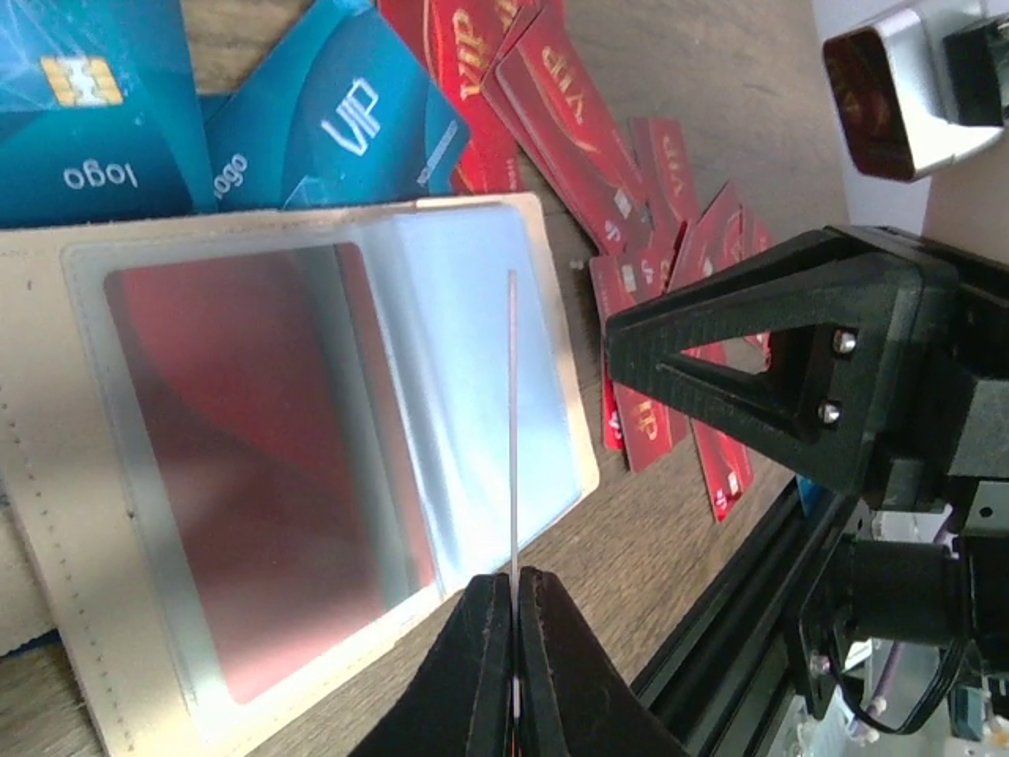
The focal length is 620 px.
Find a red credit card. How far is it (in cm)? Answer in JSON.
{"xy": [573, 141], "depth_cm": 23.2}
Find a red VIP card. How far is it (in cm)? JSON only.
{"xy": [453, 35], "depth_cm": 19.1}
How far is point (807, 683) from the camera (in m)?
0.341
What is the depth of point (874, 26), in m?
0.154
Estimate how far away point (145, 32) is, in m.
0.121
